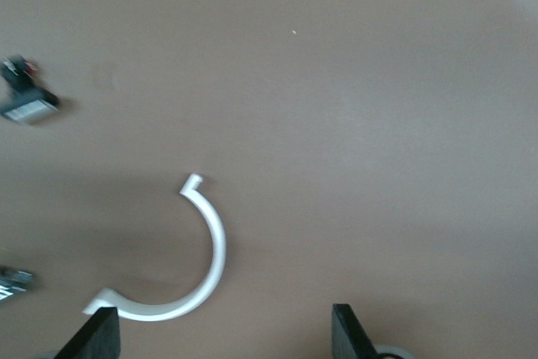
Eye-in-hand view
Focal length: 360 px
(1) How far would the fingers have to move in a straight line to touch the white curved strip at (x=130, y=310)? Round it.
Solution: 29 cm
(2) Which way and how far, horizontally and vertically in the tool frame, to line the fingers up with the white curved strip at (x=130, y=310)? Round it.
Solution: left by 13 cm / down by 11 cm
